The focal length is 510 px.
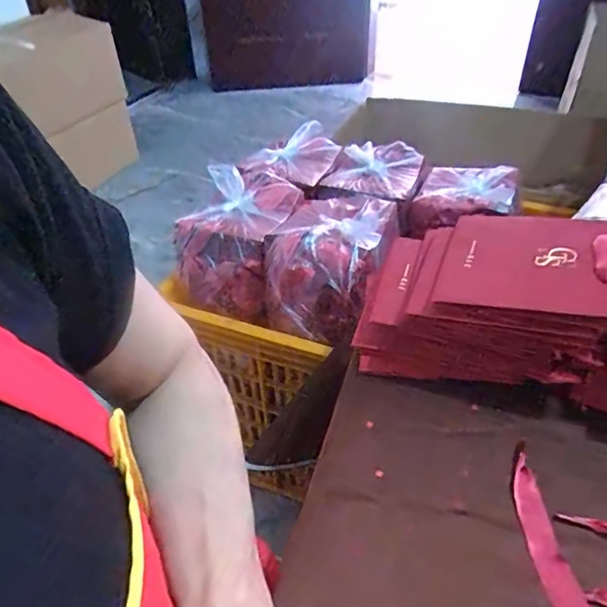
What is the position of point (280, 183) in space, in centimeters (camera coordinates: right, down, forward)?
(-3.5, -18.1, 77.5)

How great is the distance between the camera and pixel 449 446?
401 millimetres

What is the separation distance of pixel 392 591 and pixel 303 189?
24.22 inches

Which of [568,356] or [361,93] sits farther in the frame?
[361,93]

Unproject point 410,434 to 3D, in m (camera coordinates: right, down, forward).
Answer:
(0.086, 0.105, 0.411)

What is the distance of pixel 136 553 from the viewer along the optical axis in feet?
0.555

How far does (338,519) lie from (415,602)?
0.070 m

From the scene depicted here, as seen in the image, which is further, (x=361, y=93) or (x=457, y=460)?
(x=361, y=93)

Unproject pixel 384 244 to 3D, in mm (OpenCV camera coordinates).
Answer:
(104, -77, 661)

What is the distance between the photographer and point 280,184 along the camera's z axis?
0.772 m

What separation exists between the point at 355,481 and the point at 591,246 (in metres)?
0.262

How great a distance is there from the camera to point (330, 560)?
0.339 meters

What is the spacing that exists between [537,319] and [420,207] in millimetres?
427

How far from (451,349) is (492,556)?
15.8 centimetres

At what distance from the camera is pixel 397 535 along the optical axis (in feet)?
1.157

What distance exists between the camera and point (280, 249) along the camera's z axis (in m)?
0.643

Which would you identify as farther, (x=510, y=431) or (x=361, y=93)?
(x=361, y=93)

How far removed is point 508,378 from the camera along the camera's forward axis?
43.1cm

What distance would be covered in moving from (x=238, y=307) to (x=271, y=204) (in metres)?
0.168

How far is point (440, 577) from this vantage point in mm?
332

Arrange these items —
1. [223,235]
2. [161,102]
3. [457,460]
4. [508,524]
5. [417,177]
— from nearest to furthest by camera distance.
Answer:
[508,524]
[457,460]
[223,235]
[417,177]
[161,102]

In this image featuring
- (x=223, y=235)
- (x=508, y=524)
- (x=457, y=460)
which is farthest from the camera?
(x=223, y=235)

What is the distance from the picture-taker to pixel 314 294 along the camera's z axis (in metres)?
0.637
